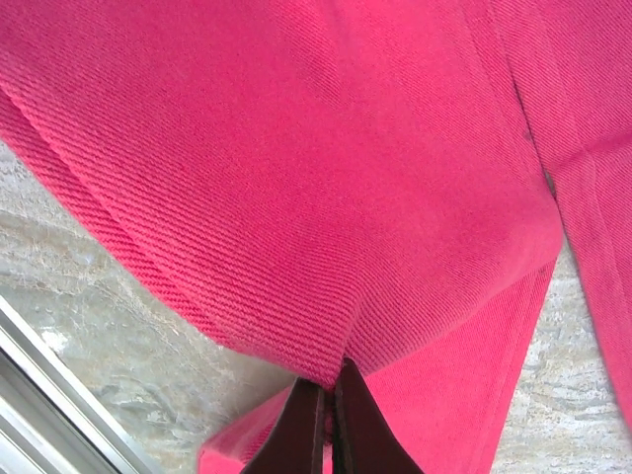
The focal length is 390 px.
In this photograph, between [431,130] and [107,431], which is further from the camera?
[107,431]

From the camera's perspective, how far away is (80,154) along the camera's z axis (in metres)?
0.083

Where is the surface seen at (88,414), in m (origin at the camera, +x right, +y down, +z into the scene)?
(-0.151, 0.115, 0.251)

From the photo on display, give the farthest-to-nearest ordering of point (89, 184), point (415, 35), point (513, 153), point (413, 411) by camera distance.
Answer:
point (413, 411) → point (513, 153) → point (415, 35) → point (89, 184)

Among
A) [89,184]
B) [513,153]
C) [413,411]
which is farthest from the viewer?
[413,411]

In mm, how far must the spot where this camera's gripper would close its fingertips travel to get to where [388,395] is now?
168

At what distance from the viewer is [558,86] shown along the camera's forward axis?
0.684 feet

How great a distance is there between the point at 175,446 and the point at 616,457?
320 millimetres

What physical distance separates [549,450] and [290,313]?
0.295 meters

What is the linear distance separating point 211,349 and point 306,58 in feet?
0.575

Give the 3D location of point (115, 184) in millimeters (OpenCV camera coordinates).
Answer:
(-44, -12, 83)

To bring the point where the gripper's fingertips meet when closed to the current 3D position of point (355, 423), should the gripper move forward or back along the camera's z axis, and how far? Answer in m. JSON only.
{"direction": "back", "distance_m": 0.032}

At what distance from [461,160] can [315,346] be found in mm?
171

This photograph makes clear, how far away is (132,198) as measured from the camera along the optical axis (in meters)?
0.084

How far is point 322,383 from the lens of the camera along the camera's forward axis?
8.0 centimetres

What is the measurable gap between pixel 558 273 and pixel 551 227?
3.6 centimetres

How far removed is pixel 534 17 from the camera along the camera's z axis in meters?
0.197

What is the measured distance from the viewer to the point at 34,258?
21.9cm

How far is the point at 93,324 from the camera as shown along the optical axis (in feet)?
0.762

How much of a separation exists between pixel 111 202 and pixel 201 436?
0.751 feet

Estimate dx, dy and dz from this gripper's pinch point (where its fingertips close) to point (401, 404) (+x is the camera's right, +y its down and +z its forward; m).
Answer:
(0.050, 0.071, 0.151)

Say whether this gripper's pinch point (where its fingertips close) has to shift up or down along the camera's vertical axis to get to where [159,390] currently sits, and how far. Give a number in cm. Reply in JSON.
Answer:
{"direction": "down", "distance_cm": 6.3}

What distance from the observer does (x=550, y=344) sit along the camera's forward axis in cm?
25.4

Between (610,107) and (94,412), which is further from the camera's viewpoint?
(94,412)

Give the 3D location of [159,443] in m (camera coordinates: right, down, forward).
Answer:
(-0.109, 0.139, 0.260)

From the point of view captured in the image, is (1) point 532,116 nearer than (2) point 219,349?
Yes

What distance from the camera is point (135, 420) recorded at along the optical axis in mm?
254
